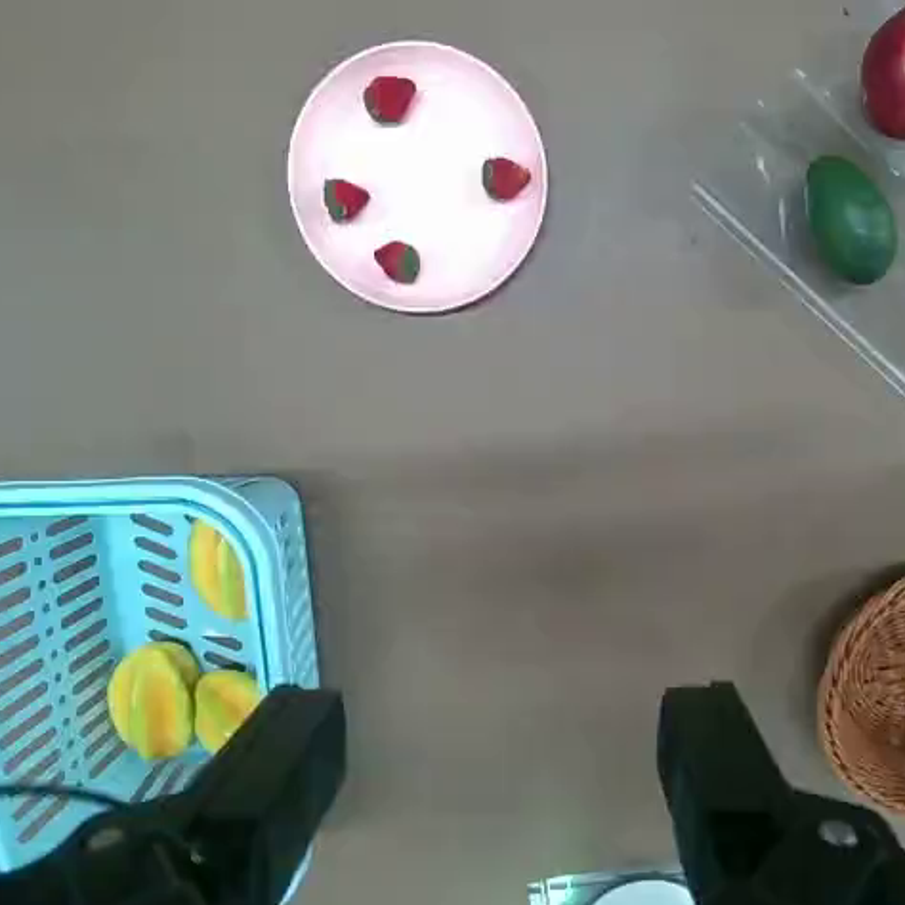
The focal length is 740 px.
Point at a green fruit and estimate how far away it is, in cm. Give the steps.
Position in the image: (852, 224)
Endpoints: (830, 156), (871, 281)
Size in pixels = sqrt((871 - 830)^2 + (281 - 156)^2) = 132 px
Physical size: about 9.5 cm
Distance from the camera = focal length * physical size / size in pixels = 740 * 9.5 / 132 = 53.3 cm
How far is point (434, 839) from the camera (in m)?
0.710
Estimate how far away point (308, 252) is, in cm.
59.4
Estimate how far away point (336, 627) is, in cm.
66.0
